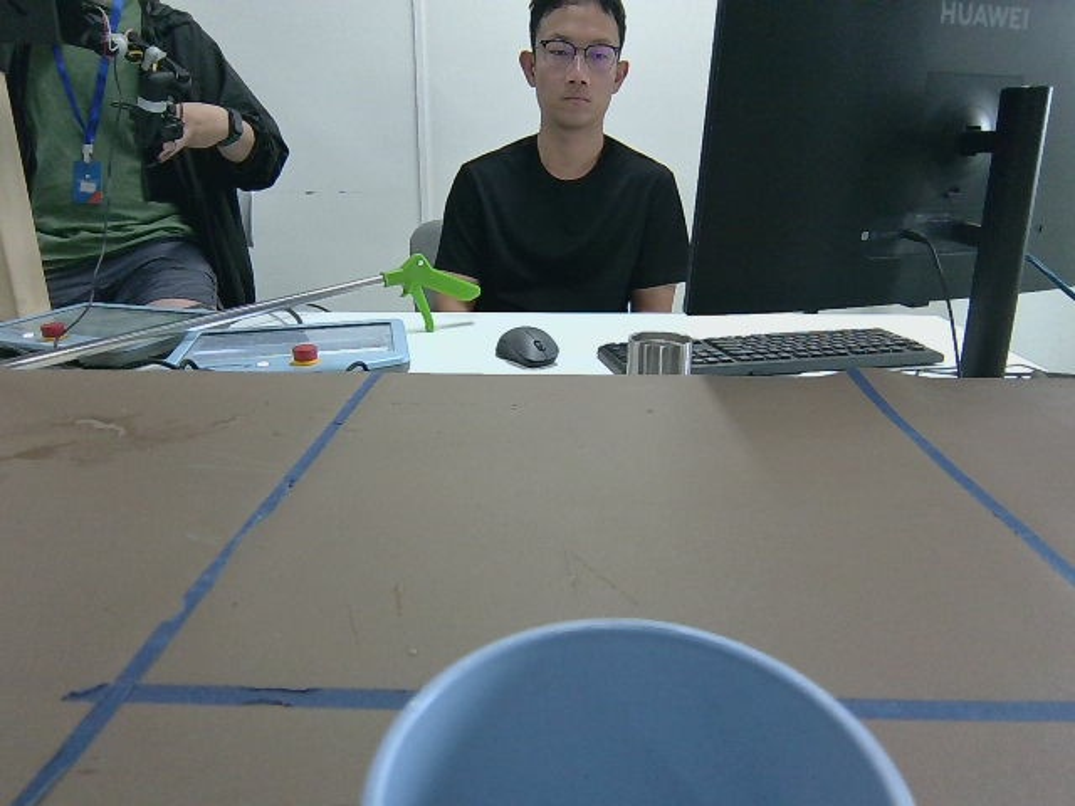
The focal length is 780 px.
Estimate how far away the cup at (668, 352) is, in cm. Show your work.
Actual size ≈ 5.5 cm
Edge pixels: (629, 352), (691, 352)
Size in pixels = 691 - 629 = 62 px
Depth = focal length · actual size / size in pixels = 780 · 5.5 / 62 = 69.2 cm
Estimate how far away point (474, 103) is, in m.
2.420
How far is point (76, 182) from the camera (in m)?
1.569
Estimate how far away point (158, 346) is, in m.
1.047
